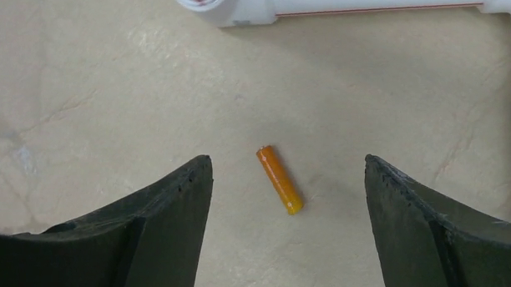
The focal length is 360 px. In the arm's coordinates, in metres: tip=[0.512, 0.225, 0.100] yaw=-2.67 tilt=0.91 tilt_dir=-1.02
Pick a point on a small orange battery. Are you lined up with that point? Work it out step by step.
Small orange battery: pixel (267, 157)
Spot straight below the gripper: (301, 153)
Error right in the picture ~ -0.021 m
Error up in the picture ~ -0.002 m
Picture right, in the arm's axes = (cos(yaw), sin(yaw)) = (cos(-2.67), sin(-2.67)) = (-0.891, -0.454)
Picture up, in the arm's axes = (-sin(yaw), cos(yaw)) = (0.454, -0.891)
Move = error right * picture right + error up * picture up = -0.021 * (-0.891, -0.454) + (-0.002) * (0.454, -0.891) = (0.018, 0.011) m
Target = tip + move = (0.512, 0.225) + (0.018, 0.011) = (0.530, 0.236) m
Distance to move = sqrt(0.018**2 + 0.011**2) = 0.021 m
Lined up (within 0.02 m)? 0.021 >= 0.02, so no
